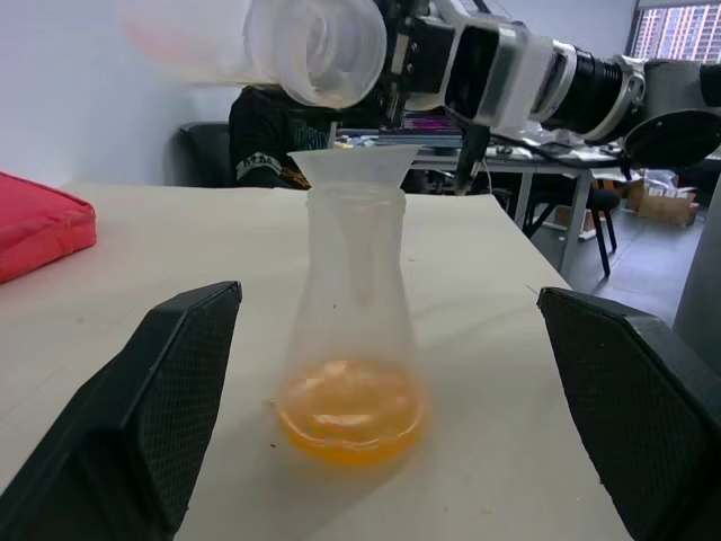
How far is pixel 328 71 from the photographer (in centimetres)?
19.4

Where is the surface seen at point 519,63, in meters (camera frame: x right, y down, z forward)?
(0.078, -0.103, 0.216)

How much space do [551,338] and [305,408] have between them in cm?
16.7

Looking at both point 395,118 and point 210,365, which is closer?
point 210,365

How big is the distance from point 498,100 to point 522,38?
0.029 m

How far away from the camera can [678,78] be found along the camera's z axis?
0.275m

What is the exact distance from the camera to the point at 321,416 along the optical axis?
0.235 m

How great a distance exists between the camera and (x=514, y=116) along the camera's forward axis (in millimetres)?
230

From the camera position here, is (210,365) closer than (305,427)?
Yes

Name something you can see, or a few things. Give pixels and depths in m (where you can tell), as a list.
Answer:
- emptied jar (322, 46): 0.191 m
- bottle (353, 327)
- funnel (353, 168)

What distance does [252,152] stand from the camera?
967mm

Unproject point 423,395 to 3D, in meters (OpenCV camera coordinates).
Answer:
(0.037, 0.072, 0.263)

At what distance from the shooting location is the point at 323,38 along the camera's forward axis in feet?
0.624

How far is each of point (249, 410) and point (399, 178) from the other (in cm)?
15.3

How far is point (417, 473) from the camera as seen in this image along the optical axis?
0.212 meters

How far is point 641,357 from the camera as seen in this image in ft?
0.219

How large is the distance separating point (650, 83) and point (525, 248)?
0.279 metres
